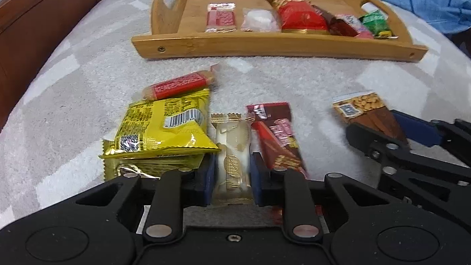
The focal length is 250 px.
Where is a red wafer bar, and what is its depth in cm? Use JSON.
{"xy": [278, 144], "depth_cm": 17.3}
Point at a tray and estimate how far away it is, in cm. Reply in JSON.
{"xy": [178, 23], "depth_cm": 30.8}
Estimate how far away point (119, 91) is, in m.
0.233
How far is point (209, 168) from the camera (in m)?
0.122
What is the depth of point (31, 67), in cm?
30.4
